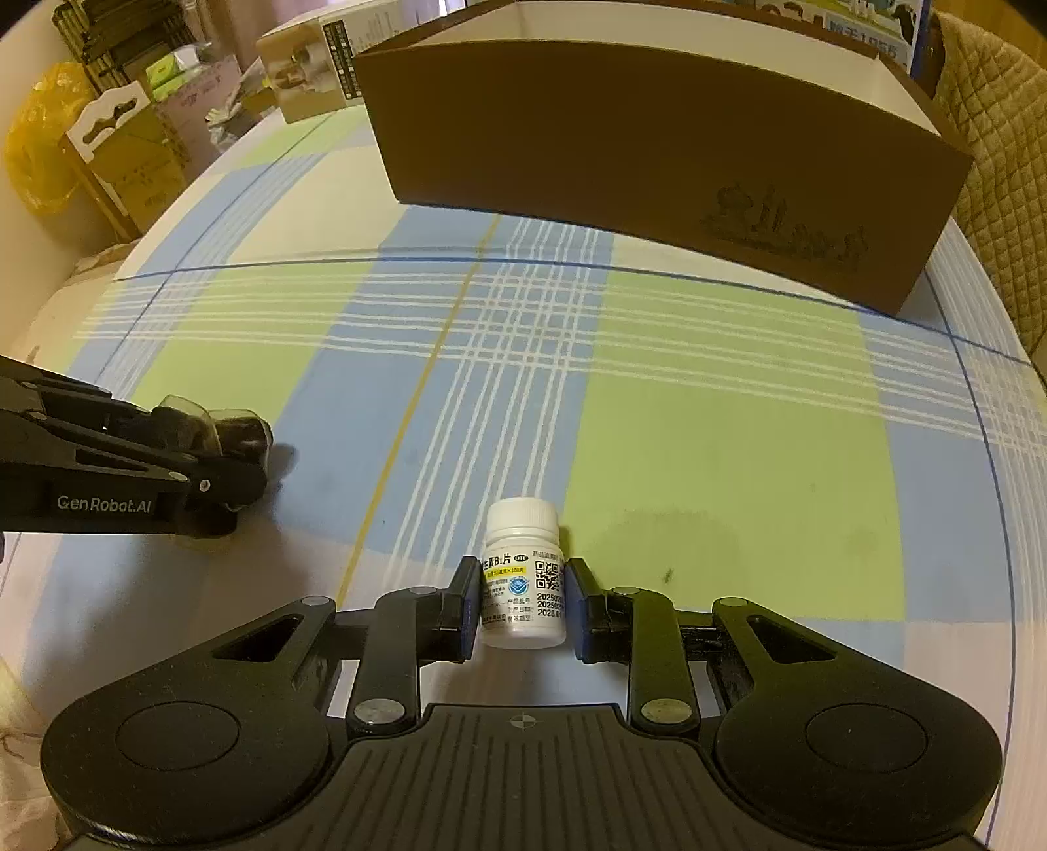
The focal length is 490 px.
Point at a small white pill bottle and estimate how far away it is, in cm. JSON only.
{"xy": [521, 616], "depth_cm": 11.9}
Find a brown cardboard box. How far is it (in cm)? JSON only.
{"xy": [739, 134], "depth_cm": 19.1}
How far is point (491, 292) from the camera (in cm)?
27.2
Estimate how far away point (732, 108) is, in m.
0.180
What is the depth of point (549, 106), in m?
0.222
